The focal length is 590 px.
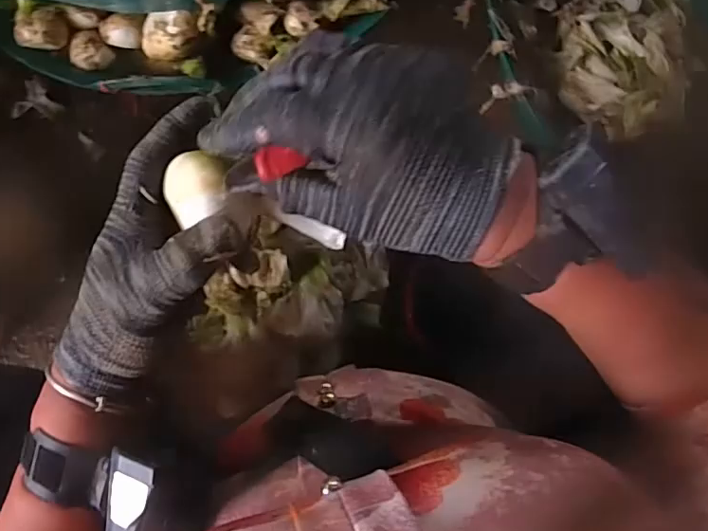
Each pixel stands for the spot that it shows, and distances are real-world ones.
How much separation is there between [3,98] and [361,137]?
0.675 meters

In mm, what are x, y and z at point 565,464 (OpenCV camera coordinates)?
(104, 89, 252)

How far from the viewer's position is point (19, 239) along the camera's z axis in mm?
797

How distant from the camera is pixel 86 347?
0.266m

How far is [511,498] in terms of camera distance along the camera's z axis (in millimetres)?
233

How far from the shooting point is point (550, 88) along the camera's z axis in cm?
70.5

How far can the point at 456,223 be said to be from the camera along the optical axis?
0.856 feet

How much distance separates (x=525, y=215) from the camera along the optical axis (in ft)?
0.879

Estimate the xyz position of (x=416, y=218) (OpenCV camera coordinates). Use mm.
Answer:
(28, -21, 257)

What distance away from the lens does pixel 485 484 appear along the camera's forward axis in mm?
242

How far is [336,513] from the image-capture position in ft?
0.793

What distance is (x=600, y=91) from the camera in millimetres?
665

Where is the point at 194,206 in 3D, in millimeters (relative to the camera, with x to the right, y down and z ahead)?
(-77, -29, 277)
